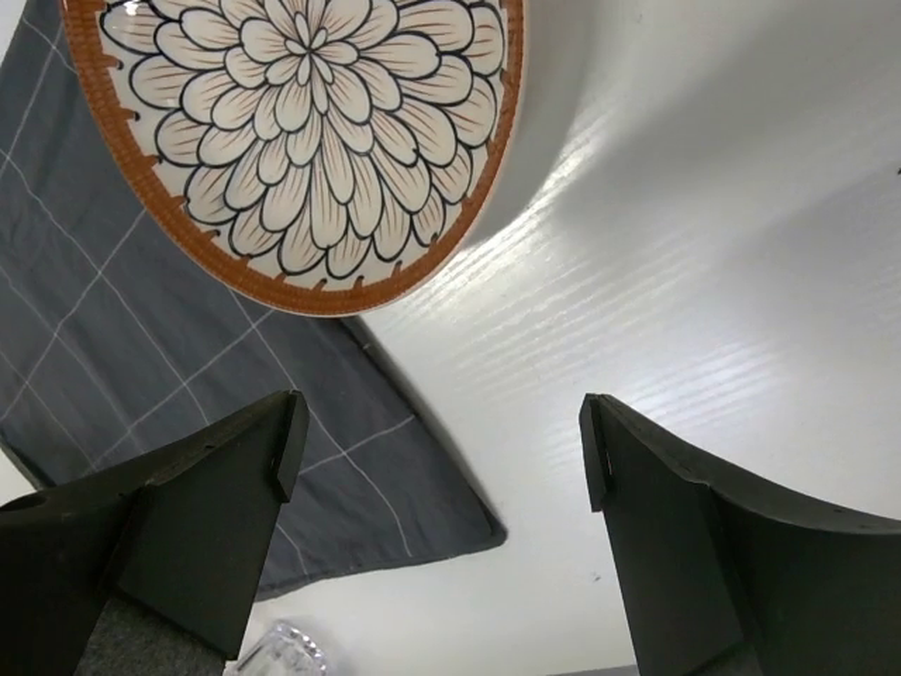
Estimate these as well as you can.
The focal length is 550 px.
To get the cloth at <130, 351> out of the picture by the longest sideways route, do I slide it right or left? right
Which half of the frame is the better place to drop a tool that must not touch the part of the cloth at <130, 351>, right or left? right
